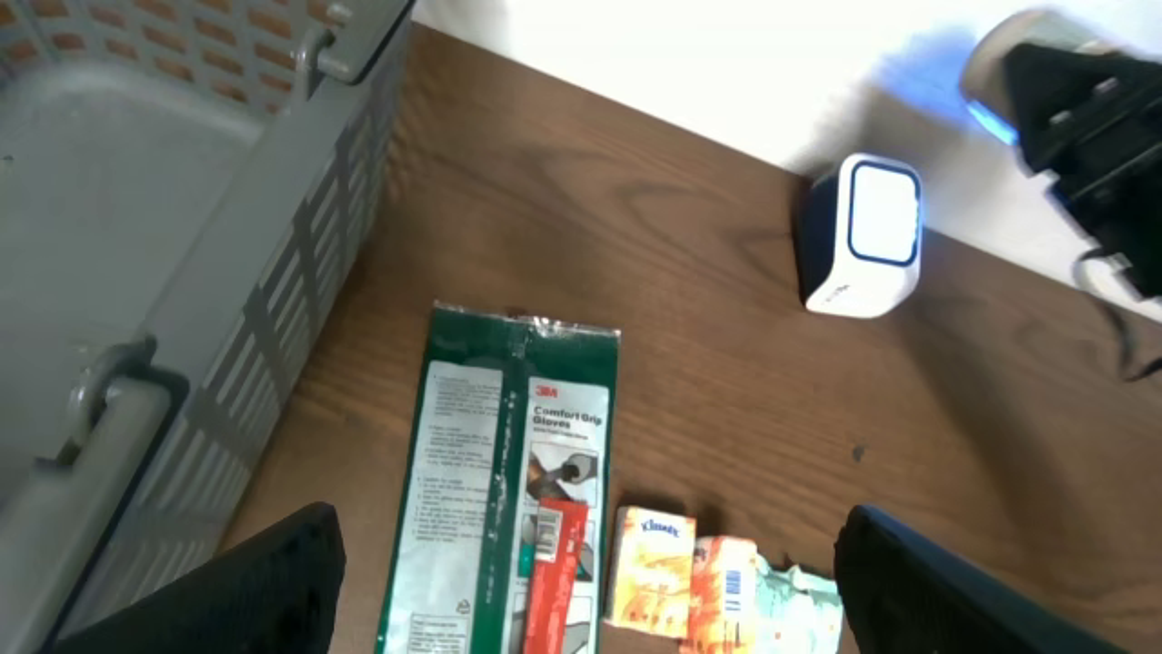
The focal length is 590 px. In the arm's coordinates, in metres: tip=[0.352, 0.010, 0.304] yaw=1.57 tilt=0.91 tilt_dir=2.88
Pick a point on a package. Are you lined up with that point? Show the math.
Package: pixel (518, 378)
Going straight down, the gripper lands at: (428, 569)
Error right in the image ≈ 0.049 m
Error up in the image ≈ 0.127 m
Image right, in the arm's axes = (cos(yaw), sin(yaw)) = (cos(1.57), sin(1.57)) = (0.001, 1.000)
Image up, in the arm's axes = (-sin(yaw), cos(yaw)) = (-1.000, 0.001)
Move = error right * image right + error up * image up = 0.049 * (0.001, 1.000) + 0.127 * (-1.000, 0.001) = (-0.127, 0.049) m
New position = tip + move = (0.352, 0.010) + (-0.127, 0.049) = (0.225, 0.059) m
Distance to move = sqrt((-0.127)^2 + 0.049^2) = 0.136 m
Lined up (within 0.02 m)? 0.136 >= 0.02, so no
